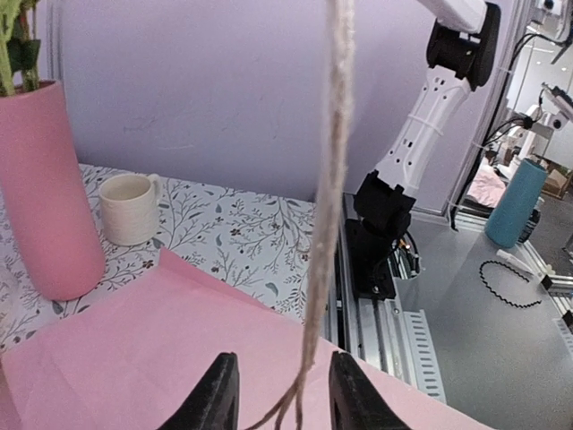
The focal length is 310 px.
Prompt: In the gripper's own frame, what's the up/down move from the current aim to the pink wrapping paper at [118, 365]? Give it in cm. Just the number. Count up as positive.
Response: -19.3

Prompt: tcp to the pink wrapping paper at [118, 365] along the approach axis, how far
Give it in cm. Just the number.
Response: 11.7

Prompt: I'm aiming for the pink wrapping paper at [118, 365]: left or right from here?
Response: left

